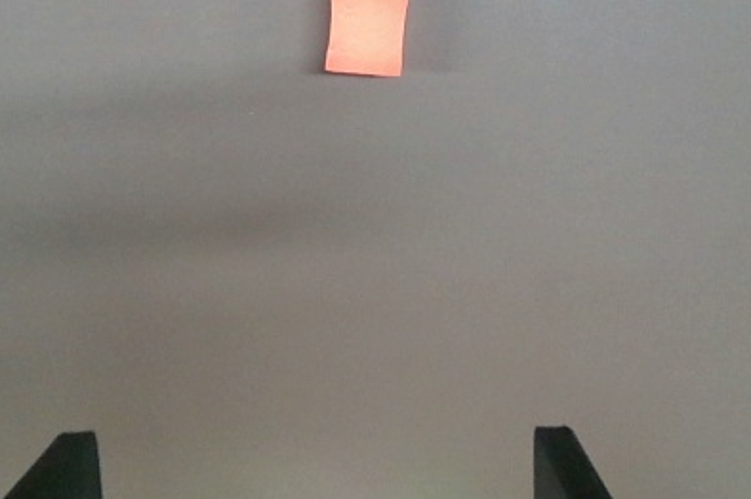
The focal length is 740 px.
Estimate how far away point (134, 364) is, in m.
0.707
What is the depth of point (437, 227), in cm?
66.8
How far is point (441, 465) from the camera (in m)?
0.733
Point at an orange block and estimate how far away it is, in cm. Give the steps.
Pixel: (368, 16)
Edges: (329, 29), (404, 35)
Size in pixels = sqrt((404 - 329)**2 + (35 - 29)**2) = 75 px
Physical size ~ 5.7 cm
Distance from the camera = focal length * physical size / size in pixels = 740 * 5.7 / 75 = 56.2 cm
